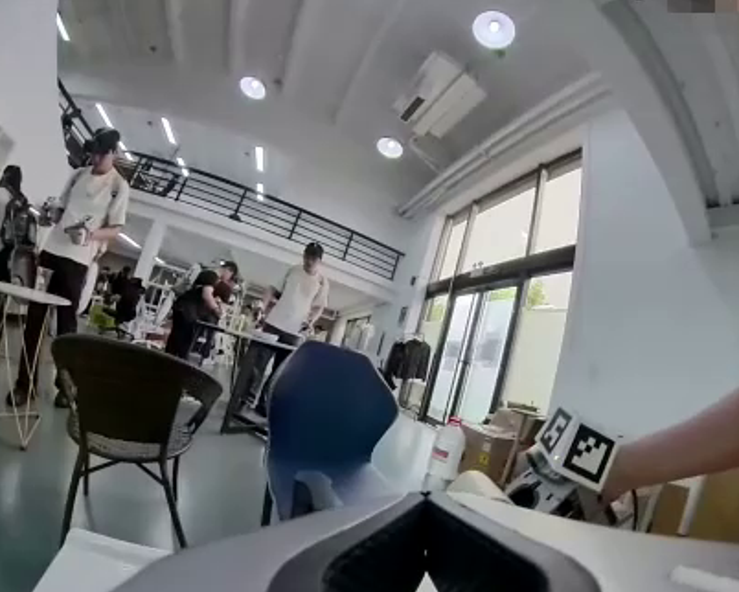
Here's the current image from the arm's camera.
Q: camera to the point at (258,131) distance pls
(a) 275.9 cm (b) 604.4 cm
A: b
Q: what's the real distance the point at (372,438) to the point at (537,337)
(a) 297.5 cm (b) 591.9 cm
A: a
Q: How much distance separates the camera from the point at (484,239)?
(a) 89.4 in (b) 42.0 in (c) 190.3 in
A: c
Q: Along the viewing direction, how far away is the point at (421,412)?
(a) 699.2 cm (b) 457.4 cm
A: b
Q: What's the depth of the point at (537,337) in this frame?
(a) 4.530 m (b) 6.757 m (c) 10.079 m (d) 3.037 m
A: d
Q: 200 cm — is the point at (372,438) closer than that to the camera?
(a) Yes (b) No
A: a
